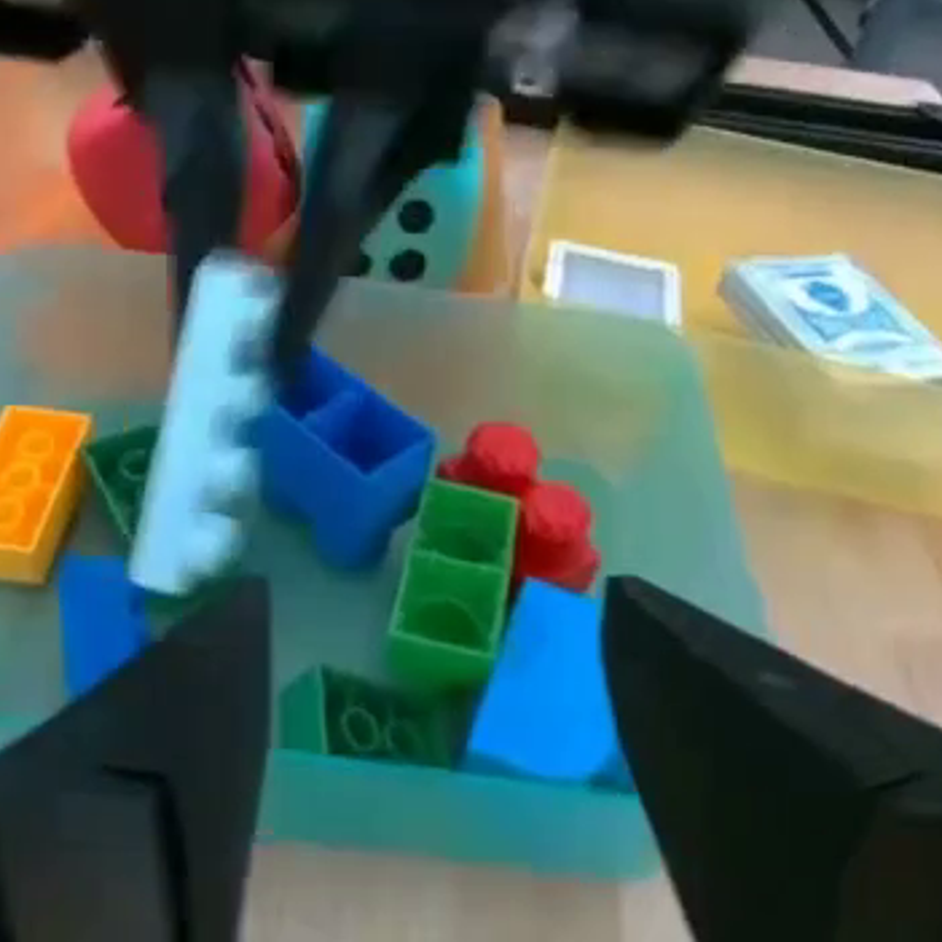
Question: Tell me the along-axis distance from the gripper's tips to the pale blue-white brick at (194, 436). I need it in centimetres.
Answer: 5.6 centimetres.

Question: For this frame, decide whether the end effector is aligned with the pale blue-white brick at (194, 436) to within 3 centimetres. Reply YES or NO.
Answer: NO.

